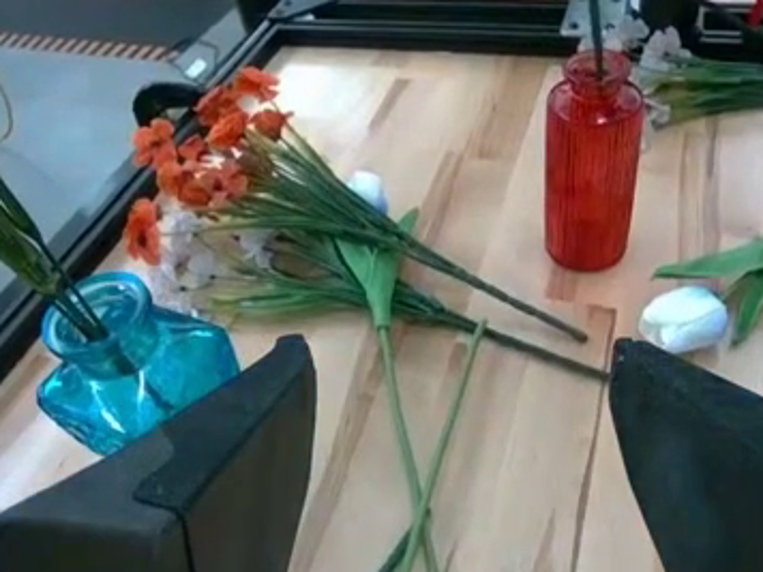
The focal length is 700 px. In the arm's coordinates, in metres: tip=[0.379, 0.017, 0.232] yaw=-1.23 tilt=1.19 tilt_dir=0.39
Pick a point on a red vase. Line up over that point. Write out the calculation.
Red vase: pixel (596, 166)
Spot straight below the gripper: below the picture
Gap right in the picture ≈ 0.080 m
Gap up in the picture ≈ 0.246 m
Picture right, in the arm's axes = (cos(yaw), sin(yaw)) = (cos(-1.23), sin(-1.23)) = (0.334, -0.942)
Picture up, in the arm's axes = (-sin(yaw), cos(yaw)) = (0.942, 0.334)
Move = gap right * picture right + gap up * picture up = 0.080 * (0.334, -0.942) + 0.246 * (0.942, 0.334) = (0.258, 0.007) m
New position = tip + move = (0.379, 0.017) + (0.258, 0.007) = (0.637, 0.024) m
Distance to move = sqrt(0.258^2 + 0.007^2) = 0.258 m
Already lined up (within 0.02 m)? 0.258 >= 0.02, so no
